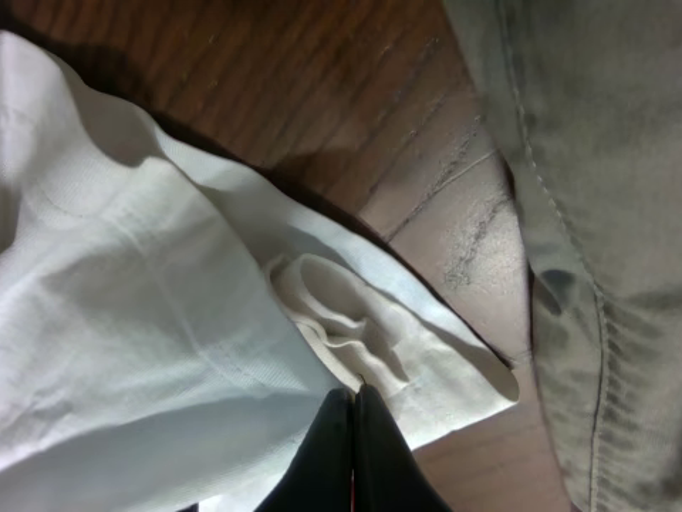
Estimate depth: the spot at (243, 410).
About 156 millimeters
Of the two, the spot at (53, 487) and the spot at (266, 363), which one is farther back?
The spot at (53, 487)
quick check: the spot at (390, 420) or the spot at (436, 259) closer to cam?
The spot at (390, 420)
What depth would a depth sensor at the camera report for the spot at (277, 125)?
About 115 millimeters
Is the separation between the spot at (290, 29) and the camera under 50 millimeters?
No
